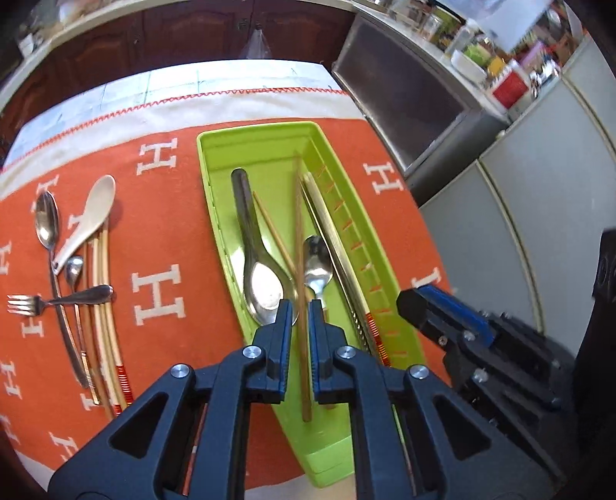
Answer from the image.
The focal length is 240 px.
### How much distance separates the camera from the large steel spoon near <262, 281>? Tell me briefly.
Close to 18.5 centimeters.

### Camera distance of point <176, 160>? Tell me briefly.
21.5 centimeters.

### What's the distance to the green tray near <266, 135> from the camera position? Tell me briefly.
Approximately 21.0 centimeters.

